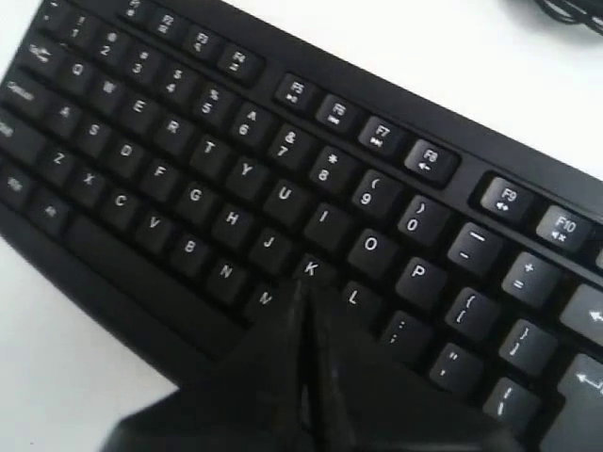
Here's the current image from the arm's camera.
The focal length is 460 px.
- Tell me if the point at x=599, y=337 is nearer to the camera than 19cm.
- yep
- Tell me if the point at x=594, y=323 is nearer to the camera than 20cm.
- yep
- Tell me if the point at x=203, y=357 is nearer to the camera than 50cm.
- yep
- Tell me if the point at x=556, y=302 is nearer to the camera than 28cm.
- yep
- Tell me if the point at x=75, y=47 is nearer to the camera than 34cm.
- yep
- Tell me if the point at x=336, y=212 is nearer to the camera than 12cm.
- nope
